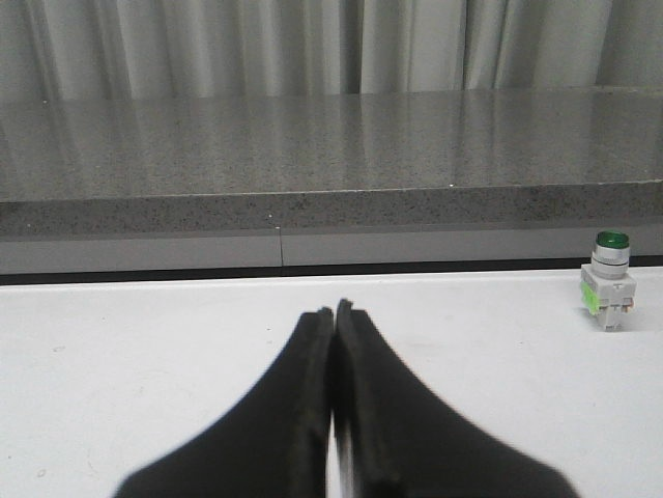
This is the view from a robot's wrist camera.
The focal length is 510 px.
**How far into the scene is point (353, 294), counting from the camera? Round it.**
~51cm.

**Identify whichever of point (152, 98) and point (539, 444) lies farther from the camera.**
Point (152, 98).

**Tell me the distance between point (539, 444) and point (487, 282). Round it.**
~21cm.

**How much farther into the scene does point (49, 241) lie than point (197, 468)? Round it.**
~47cm.

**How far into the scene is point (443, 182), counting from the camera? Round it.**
~52cm.

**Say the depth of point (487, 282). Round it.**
~52cm.

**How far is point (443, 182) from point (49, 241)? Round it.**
~41cm.

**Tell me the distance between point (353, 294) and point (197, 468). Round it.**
~45cm.

